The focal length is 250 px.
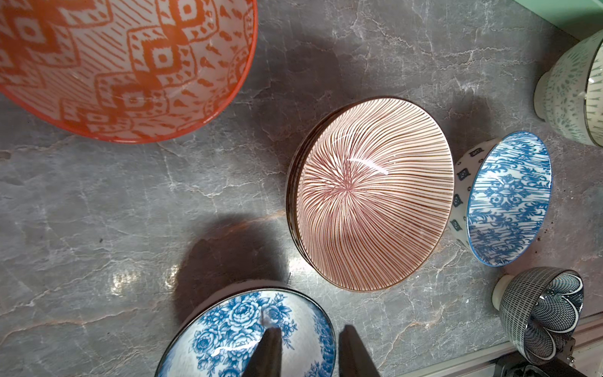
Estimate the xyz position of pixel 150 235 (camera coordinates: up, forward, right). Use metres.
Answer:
(-0.031, 0.182, -0.106)

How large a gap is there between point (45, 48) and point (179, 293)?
6.20 inches

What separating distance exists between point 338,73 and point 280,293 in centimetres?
17.3

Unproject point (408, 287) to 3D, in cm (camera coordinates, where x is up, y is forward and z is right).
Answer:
(-10.3, 27.9, 11.9)

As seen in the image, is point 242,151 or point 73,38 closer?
point 73,38

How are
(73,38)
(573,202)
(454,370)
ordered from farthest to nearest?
(573,202), (454,370), (73,38)

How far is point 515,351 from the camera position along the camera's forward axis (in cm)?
38.2

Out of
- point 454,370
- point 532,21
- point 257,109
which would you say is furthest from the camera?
point 454,370

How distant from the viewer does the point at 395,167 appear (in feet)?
0.648

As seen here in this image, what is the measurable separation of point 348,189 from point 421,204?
0.055m

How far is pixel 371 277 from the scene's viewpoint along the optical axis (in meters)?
0.172

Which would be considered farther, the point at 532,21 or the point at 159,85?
the point at 532,21

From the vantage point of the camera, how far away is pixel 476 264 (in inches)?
12.44

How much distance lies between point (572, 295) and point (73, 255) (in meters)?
0.523

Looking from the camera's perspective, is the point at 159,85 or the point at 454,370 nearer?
the point at 159,85

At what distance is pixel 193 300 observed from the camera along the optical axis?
0.199 metres

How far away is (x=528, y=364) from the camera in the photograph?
37.4 cm

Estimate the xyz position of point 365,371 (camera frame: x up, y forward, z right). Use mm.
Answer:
(-47, 69, 18)

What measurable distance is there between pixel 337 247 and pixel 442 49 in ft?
0.675

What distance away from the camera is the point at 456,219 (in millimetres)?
224

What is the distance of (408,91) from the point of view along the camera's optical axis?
0.778ft

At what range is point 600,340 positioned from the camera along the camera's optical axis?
48.3 cm

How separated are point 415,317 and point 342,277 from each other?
19.0 cm
